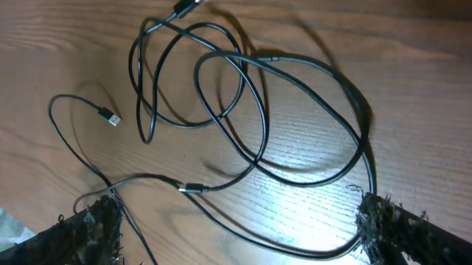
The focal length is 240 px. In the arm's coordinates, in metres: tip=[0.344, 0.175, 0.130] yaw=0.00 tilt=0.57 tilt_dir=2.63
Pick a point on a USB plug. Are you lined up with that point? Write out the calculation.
USB plug: pixel (111, 117)
Going straight down, the gripper lands at: (311, 149)
Gap right in the picture ≈ -0.271 m
Gap up in the picture ≈ 0.015 m
Picture right, in the arm's axes = (cos(yaw), sin(yaw)) = (cos(0.00), sin(0.00)) = (1.000, 0.000)
Picture up, in the arm's axes = (-sin(yaw), cos(yaw)) = (0.000, 1.000)
Move = gap right × picture right + gap up × picture up = -0.271 × (1.000, 0.000) + 0.015 × (0.000, 1.000) = (-0.271, 0.015) m
Target = tip + move = (0.344, 0.175) + (-0.271, 0.015) = (0.073, 0.190) m
Length of the move = √((-0.271)² + 0.015²) = 0.271 m
Lined up (within 0.02 m)? 0.271 ≥ 0.02, so no
